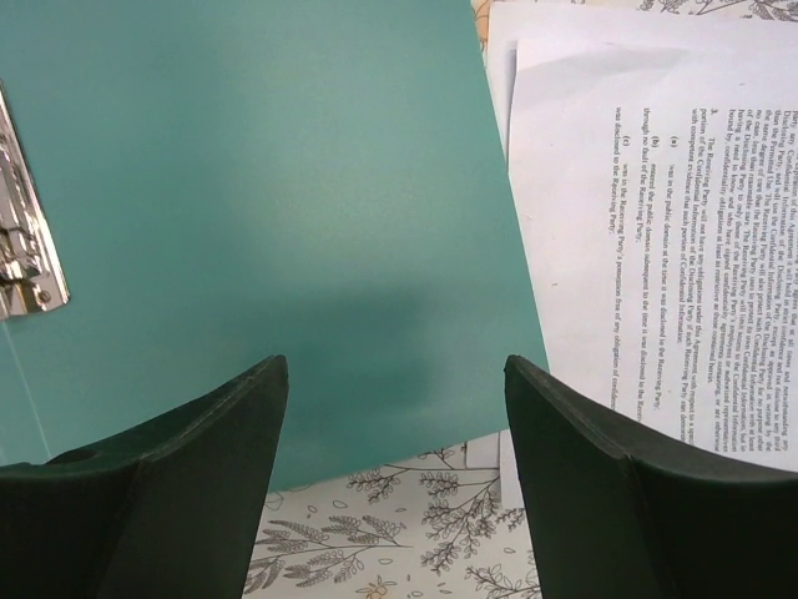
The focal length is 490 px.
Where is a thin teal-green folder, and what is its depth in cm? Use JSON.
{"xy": [269, 177], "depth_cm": 21.5}
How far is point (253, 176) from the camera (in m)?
0.214
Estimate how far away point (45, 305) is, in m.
0.213
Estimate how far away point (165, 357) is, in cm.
22.1
